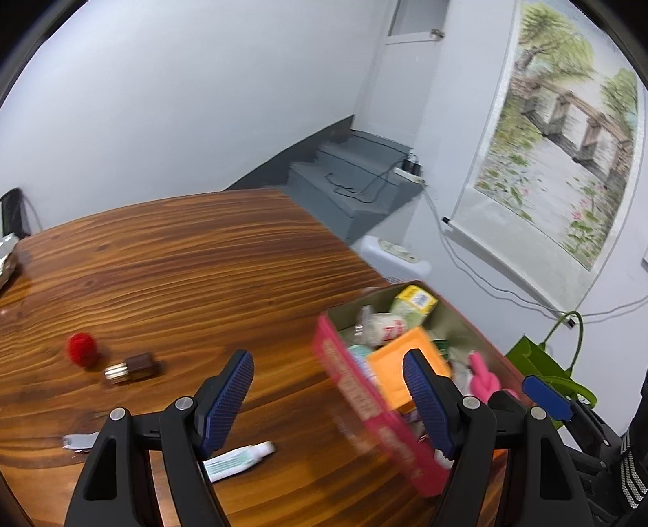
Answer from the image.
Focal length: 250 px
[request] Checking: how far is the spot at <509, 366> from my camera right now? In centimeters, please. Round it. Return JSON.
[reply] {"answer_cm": 23}
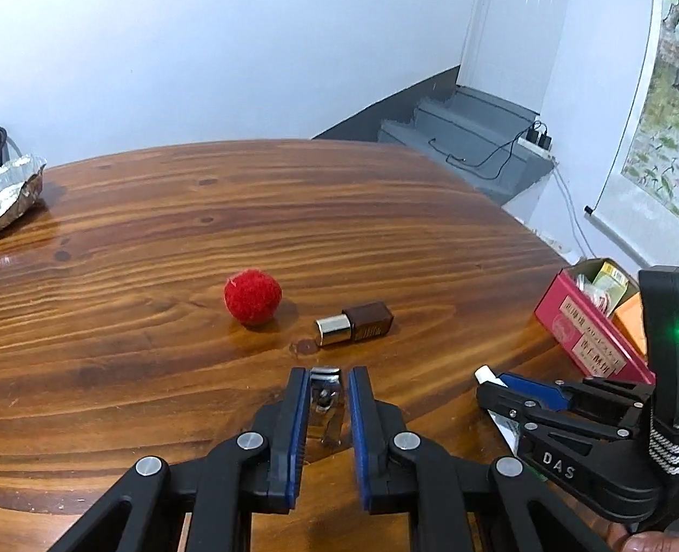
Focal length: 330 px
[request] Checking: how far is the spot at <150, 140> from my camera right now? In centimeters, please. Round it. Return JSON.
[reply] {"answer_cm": 146}
